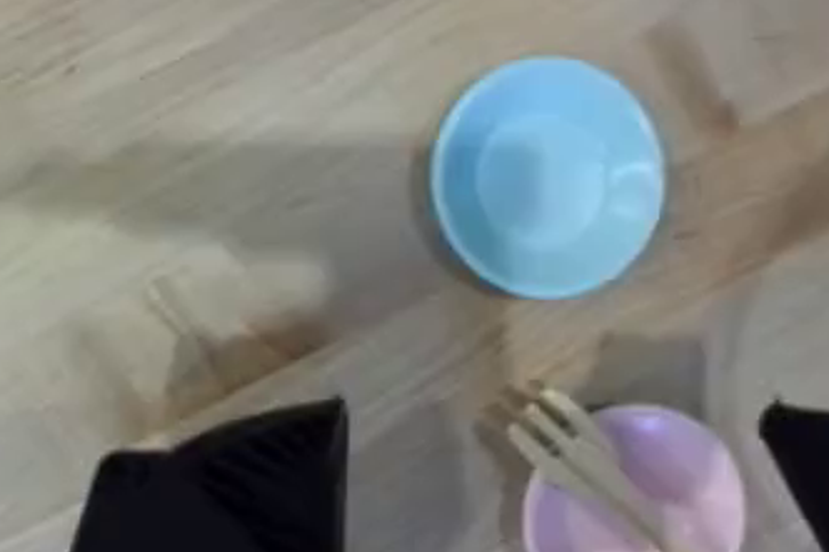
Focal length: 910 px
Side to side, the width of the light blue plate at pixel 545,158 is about 0.08 metres.
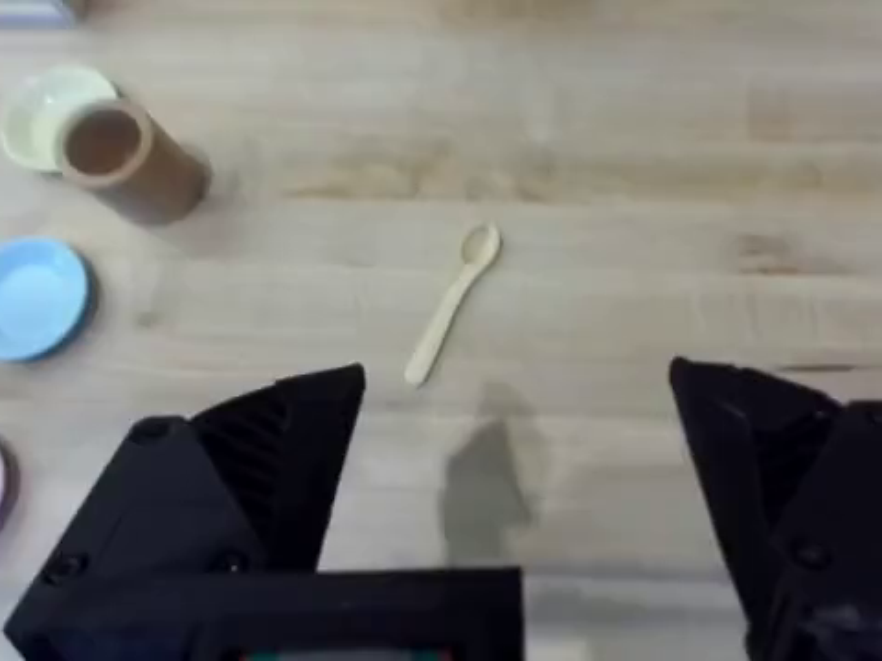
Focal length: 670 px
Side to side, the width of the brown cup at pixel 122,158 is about 0.05 metres.
